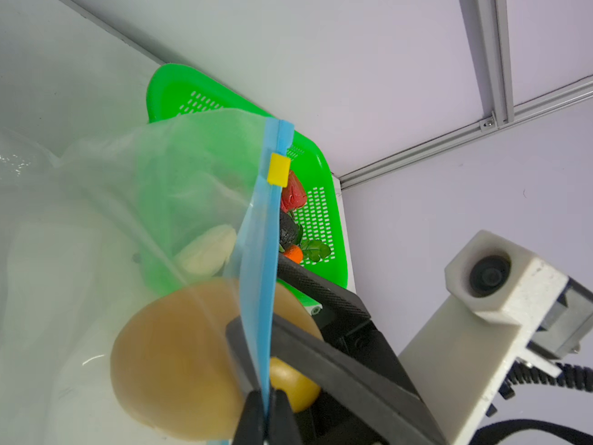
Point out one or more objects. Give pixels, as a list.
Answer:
- blue zipper strip (261, 249)
- zip-top bag (29, 230)

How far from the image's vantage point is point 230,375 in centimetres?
10.7

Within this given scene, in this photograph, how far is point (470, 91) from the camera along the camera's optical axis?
64.5 cm

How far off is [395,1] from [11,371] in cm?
57.4

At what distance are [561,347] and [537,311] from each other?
0.84 inches

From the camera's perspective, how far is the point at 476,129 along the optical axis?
75.1 cm

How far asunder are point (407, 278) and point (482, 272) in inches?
27.38

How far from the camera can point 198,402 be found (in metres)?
0.106

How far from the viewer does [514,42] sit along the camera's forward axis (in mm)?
537

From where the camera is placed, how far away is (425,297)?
774 millimetres

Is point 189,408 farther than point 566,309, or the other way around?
point 566,309

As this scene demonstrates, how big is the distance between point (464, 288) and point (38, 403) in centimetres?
32.3

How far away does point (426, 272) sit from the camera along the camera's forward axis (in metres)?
0.782

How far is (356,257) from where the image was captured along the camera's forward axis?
0.883 meters

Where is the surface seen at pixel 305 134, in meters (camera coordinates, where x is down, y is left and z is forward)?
(-0.181, -0.015, 0.691)

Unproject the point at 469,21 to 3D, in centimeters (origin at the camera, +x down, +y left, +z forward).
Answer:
(-27.7, -25.4, 49.2)

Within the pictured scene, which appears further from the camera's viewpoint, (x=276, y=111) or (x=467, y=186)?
(x=467, y=186)

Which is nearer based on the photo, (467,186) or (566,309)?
(566,309)
